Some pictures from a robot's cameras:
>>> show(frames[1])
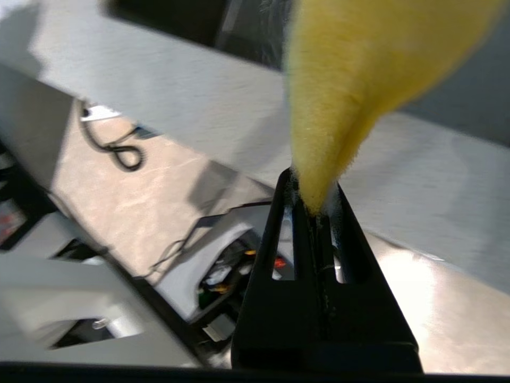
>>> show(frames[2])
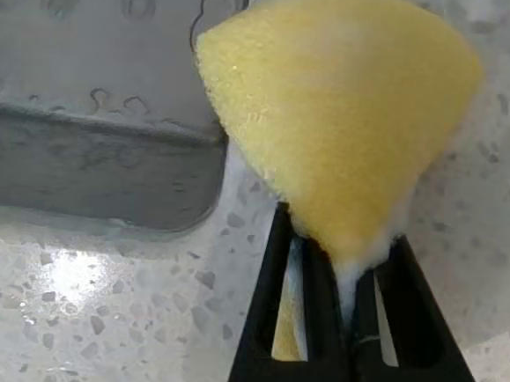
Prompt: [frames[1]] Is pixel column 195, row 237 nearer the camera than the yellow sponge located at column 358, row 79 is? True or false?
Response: false

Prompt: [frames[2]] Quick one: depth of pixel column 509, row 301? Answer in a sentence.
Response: From where the picture was taken, pixel column 509, row 301 is about 12.8 cm away.

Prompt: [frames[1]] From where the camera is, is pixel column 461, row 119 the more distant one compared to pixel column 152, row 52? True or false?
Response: true

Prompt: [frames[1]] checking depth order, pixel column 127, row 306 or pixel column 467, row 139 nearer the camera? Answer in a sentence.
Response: Weighing pixel column 127, row 306 against pixel column 467, row 139 for camera distance, the nearer is pixel column 467, row 139.

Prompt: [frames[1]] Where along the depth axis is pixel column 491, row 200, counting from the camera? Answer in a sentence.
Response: Relative to the camera, pixel column 491, row 200 sits at a depth of 24.6 cm.

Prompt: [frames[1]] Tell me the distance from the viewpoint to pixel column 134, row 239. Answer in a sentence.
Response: The distance from the camera to pixel column 134, row 239 comes out to 161.8 cm.

